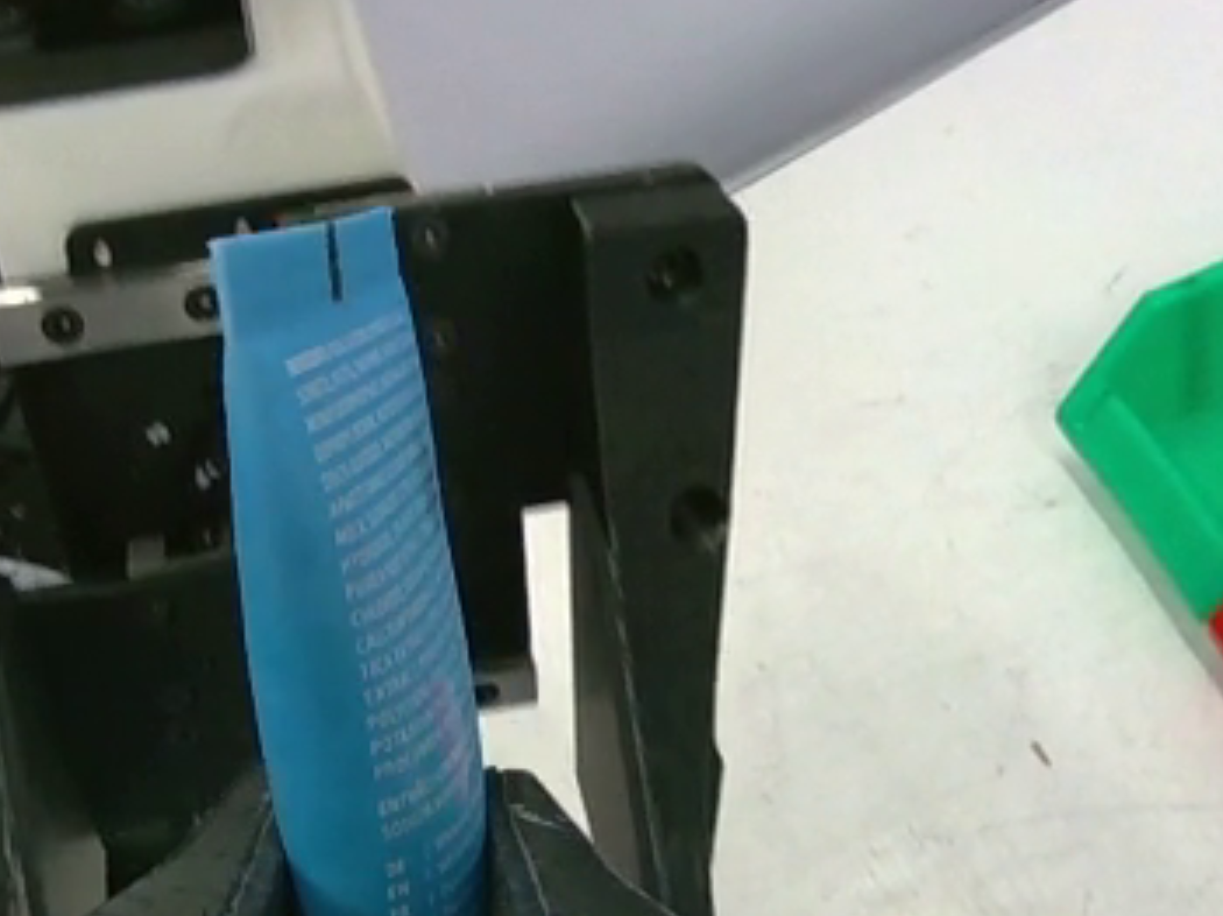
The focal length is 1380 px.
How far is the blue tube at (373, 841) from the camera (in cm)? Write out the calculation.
Real size ≈ 1.7 cm
Opposite edges: (288, 849), (483, 833)
Size in the image = sqrt((483 - 288)^2 + (849 - 833)^2) = 196 px
Distance = focal length * real size / size in the image = 1380 * 1.7 / 196 = 12.0 cm
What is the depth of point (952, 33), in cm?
83.4
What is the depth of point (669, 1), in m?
0.764
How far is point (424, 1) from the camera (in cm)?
72.5
